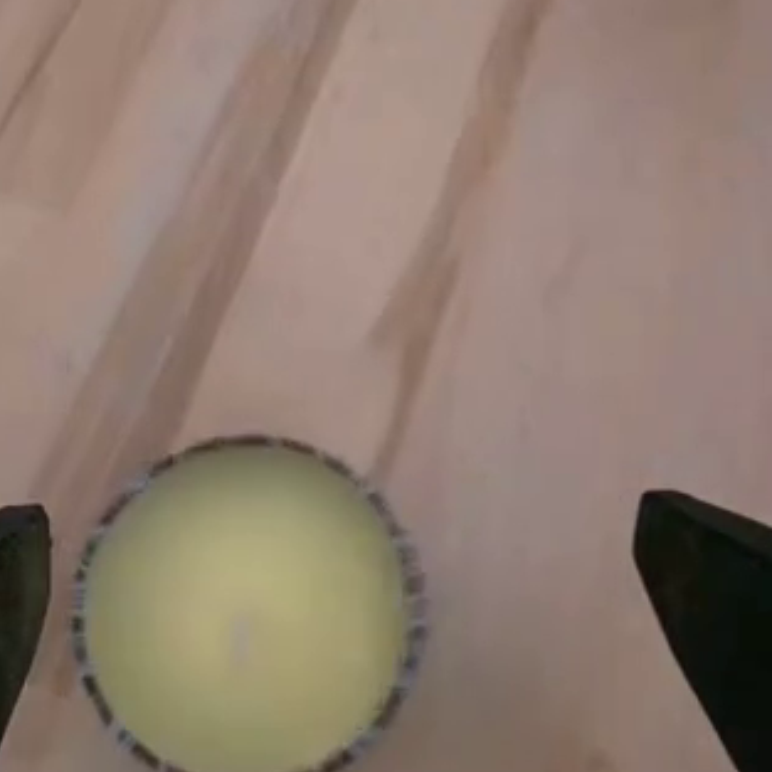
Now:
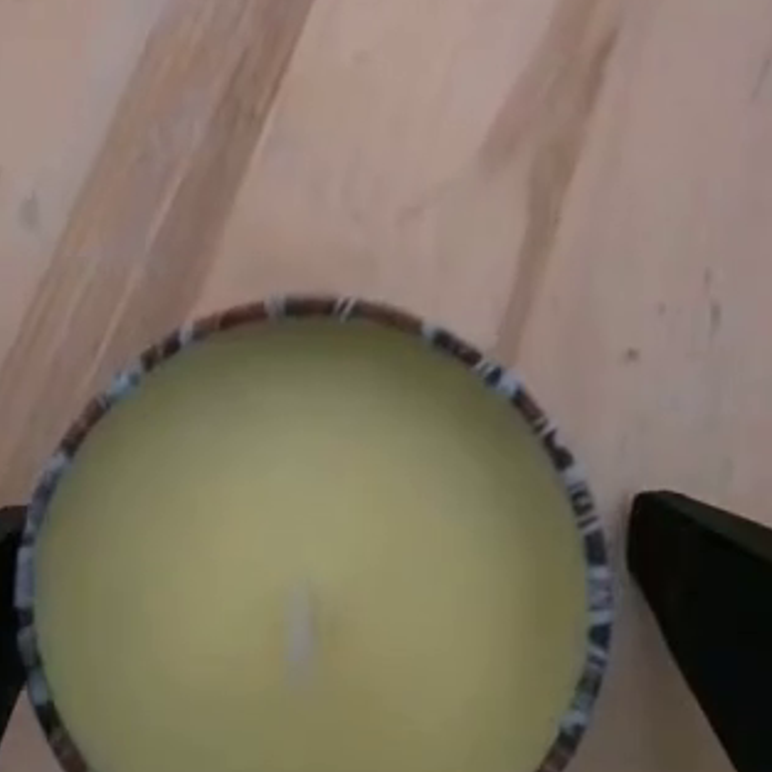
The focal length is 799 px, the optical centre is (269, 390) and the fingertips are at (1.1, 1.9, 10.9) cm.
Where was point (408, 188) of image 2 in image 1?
[321, 359]
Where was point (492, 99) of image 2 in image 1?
[378, 301]
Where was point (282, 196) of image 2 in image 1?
[238, 362]
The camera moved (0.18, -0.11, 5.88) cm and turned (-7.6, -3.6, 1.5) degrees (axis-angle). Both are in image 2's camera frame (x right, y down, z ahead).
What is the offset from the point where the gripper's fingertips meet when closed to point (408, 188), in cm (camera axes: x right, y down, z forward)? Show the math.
In image 1: (321, 359)
Lens distortion: small
With the camera's turn undone = (321, 359) rotated by (7.6, 3.6, -1.5) degrees = (371, 249)
Shift in y = 249 - 188 = 61 px
Pixels from centre = 249 - 390 = -141 px
Depth = (focal length * move down - pixels from centre * move ahead) / shift = (799 * (-0.11) - (-141) * 5.88) / 61 = (-87.89 - (-829.08)) / 61 = 741.19 / 61 = 12.2 cm
Right of the camera = (x - centre x) * depth / focal length = (408 - 269) * 12.2 / 799 = 2.1 cm
Down from the camera = (y - centre y) * depth / focal length = (188 - 390) * 12.2 / 799 = -3.1 cm
Offset = (right, down, depth) - fingertips = (2.1, -3.1, 12.2) - (1.1, 1.9, 10.9) = (1.0, -5.0, 1.3) cm
If I closed now, would that point be between the fingertips? no
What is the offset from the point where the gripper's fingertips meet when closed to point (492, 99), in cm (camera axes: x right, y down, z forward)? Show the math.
In image 1: (378, 301)
Lens distortion: small
With the camera's turn undone = (378, 301) rotated by (7.6, 3.6, -1.5) degrees = (429, 186)
Shift in y = 186 - 99 = 87 px
Pixels from centre = 186 - 390 = -204 px
Depth = (focal length * move down - pixels from centre * move ahead) / shift = (799 * (-0.11) - (-204) * 5.88) / 87 = (-87.89 - (-1199.52)) / 87 = 1111.63 / 87 = 12.8 cm
Right of the camera = (x - centre x) * depth / focal length = (492 - 269) * 12.8 / 799 = 3.6 cm
Down from the camera = (y - centre y) * depth / focal length = (99 - 390) * 12.8 / 799 = -4.7 cm
Offset = (right, down, depth) - fingertips = (3.6, -4.7, 12.8) - (1.1, 1.9, 10.9) = (2.5, -6.6, 1.9) cm
If I closed now, would that point be between the fingertips? no
